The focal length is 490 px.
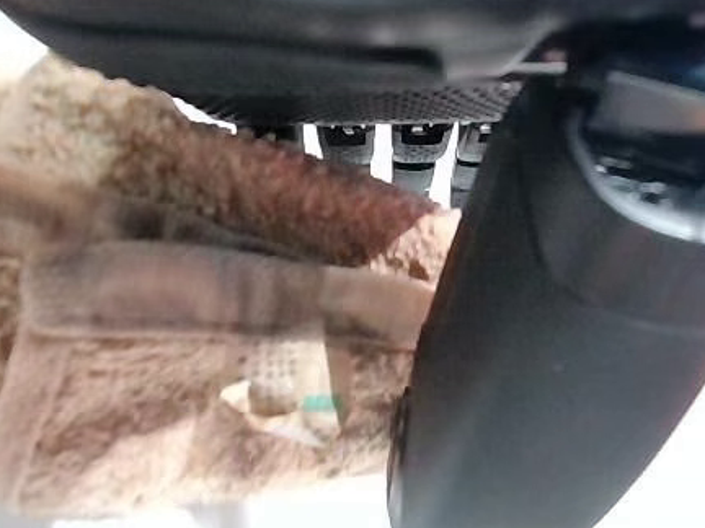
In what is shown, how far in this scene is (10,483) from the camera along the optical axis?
0.269ft

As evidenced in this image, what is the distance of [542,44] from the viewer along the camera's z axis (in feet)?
0.17

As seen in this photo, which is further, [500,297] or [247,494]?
[247,494]

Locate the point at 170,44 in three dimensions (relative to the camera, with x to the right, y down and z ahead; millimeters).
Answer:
(-20, -24, 55)

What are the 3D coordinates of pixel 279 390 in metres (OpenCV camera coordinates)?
(-0.013, 0.023, 0.090)

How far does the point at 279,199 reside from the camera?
0.09m

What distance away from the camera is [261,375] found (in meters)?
0.09

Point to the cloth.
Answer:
[66, 330]

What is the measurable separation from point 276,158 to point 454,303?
4.7 centimetres

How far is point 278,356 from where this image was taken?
8.9 centimetres

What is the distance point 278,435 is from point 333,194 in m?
0.05

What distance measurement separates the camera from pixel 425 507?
0.08m

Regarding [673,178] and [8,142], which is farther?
[8,142]

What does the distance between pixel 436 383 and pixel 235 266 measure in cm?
3.8

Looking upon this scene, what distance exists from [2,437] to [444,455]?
69 mm

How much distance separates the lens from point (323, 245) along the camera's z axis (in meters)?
0.10

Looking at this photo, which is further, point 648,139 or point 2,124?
point 2,124

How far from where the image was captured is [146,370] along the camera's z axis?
82mm
